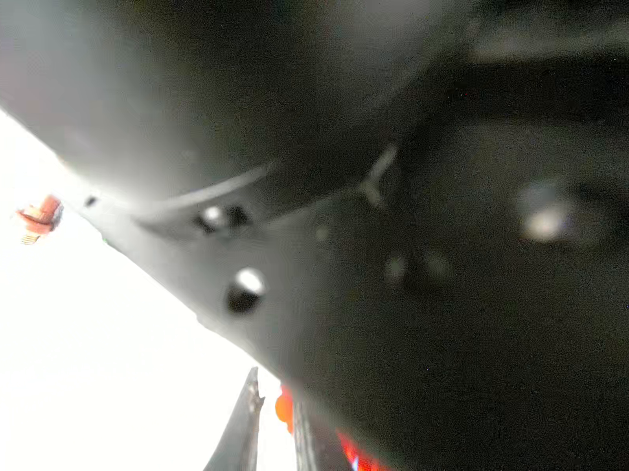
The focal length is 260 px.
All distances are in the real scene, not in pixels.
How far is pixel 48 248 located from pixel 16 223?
0.131 feet

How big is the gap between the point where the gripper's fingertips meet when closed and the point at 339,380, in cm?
5.6

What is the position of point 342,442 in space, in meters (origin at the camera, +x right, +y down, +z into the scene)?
(0.006, 0.044, 0.062)

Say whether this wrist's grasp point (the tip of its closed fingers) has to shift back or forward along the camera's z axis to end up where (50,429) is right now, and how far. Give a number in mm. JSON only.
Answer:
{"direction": "forward", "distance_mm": 61}

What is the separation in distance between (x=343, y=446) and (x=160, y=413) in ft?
0.44

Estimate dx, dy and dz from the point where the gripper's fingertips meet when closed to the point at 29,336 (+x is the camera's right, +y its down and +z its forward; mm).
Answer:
(-204, 23, 79)

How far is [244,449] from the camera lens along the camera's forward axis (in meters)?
0.06

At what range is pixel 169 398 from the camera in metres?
0.14

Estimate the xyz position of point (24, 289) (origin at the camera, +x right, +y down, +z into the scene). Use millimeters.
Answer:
(-234, 41, 183)

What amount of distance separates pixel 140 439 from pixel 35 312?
132mm

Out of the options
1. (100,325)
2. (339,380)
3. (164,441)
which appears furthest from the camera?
(100,325)

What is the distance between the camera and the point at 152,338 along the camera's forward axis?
15.1cm

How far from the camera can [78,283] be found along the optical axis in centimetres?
17.2

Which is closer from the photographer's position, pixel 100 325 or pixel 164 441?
pixel 164 441

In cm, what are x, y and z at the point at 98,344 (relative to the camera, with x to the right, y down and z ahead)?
(-14.5, 6.8, 16.0)

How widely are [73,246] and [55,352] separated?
7.2cm

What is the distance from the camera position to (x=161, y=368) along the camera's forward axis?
0.480ft

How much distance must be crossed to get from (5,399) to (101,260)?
123 mm

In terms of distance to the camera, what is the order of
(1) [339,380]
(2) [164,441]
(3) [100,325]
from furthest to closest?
(3) [100,325] > (2) [164,441] > (1) [339,380]

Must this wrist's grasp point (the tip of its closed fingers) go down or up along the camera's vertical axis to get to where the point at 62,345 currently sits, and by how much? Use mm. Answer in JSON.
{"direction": "down", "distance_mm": 25}

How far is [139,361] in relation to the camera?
15.0cm

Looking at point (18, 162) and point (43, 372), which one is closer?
point (43, 372)

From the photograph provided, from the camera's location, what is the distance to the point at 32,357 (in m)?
0.17

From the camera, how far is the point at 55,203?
18.7cm

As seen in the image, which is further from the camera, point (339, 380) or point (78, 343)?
point (78, 343)

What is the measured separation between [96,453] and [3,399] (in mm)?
100

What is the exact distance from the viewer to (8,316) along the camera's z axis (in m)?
0.18
